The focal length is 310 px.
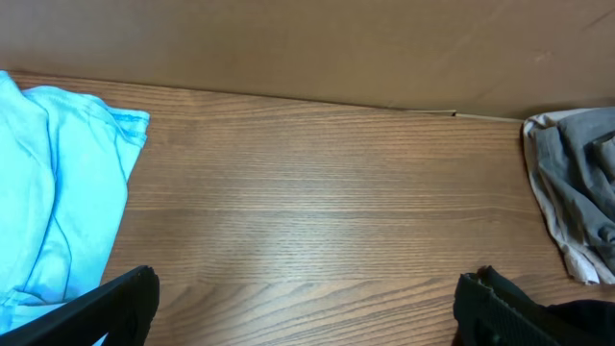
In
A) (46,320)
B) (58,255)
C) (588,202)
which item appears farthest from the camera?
(588,202)

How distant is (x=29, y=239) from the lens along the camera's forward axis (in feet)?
1.04

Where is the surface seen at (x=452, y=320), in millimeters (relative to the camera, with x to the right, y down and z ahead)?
(197, 202, 426)

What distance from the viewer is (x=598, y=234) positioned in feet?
1.46

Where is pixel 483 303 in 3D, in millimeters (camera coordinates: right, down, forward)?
(46, 34, 81)

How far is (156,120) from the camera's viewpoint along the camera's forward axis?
15.91 inches

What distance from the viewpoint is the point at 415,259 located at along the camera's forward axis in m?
0.44

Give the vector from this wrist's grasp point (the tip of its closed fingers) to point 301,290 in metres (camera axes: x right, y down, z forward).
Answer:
(-0.008, 0.113, 0.295)

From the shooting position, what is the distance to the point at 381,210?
444 millimetres

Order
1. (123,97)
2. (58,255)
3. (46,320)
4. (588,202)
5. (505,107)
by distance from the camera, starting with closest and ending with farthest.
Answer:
(46,320) < (58,255) < (123,97) < (588,202) < (505,107)

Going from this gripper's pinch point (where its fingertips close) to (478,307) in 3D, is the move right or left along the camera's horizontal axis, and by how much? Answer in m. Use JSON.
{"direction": "right", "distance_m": 0.047}

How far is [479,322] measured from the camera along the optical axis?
0.08m

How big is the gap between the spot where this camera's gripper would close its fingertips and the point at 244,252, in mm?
308

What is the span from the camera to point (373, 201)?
0.45 meters

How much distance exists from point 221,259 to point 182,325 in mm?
81

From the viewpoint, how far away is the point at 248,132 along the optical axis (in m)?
0.43

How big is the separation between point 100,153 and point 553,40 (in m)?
0.55

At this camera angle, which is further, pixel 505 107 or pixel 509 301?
pixel 505 107

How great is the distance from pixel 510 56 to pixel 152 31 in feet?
1.38

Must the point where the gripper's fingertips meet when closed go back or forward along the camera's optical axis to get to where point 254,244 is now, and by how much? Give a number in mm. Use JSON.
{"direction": "forward", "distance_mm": 297}

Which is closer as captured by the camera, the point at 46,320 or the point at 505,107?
the point at 46,320

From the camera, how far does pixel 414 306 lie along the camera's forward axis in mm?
418

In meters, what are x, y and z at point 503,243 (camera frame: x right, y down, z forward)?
(0.299, 0.108, 0.477)

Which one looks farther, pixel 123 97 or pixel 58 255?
pixel 123 97

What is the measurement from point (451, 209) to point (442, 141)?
109 millimetres

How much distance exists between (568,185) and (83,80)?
27.68 inches

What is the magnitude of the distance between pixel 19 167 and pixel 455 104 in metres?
0.59
